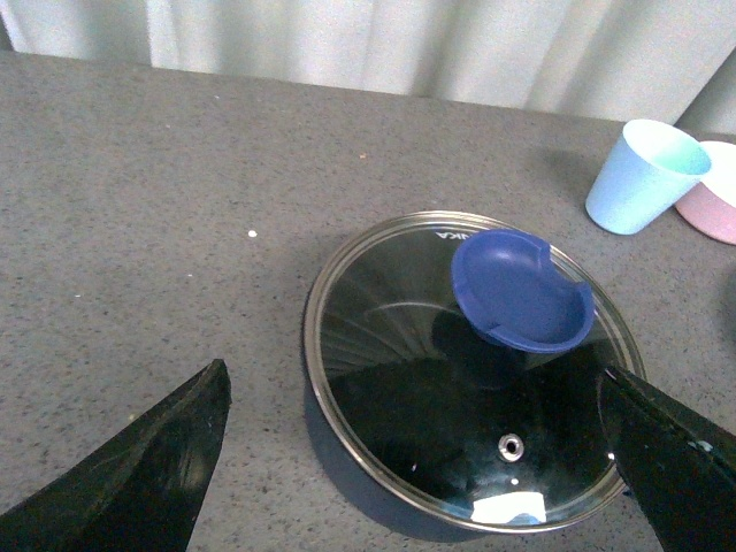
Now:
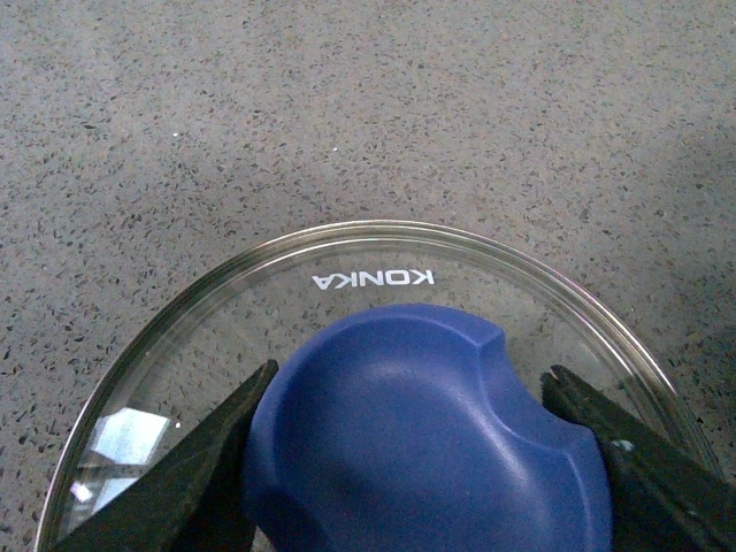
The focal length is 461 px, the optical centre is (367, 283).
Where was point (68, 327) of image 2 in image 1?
out of view
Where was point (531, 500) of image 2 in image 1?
moved
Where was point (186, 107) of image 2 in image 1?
out of view
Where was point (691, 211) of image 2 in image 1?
[290, 291]
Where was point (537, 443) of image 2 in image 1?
moved
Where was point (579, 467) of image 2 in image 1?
on the gripper
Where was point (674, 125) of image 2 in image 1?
[289, 238]
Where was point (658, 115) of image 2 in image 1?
[281, 232]
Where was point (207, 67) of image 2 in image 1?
out of view
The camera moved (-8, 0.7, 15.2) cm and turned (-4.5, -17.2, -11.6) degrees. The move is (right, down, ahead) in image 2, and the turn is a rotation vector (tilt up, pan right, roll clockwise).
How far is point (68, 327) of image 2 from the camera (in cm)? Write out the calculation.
Match in image 1: out of view, so can't triangulate
Depth ≈ 14.4 cm
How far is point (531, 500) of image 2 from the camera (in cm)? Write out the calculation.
Match in image 1: it moved, so can't triangulate
Depth ≈ 7.5 cm
